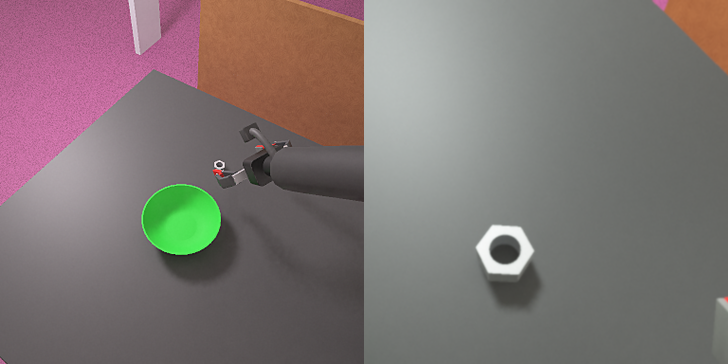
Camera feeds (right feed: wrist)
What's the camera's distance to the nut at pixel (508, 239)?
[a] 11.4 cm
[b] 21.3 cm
b

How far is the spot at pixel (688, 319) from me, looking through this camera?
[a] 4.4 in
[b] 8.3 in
b

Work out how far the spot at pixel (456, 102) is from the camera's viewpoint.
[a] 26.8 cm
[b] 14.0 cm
a

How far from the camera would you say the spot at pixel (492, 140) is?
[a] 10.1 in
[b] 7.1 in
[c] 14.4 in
a

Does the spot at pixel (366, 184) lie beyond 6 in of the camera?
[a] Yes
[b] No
a

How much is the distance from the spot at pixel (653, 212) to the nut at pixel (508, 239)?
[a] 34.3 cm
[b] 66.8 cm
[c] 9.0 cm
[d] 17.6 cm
c

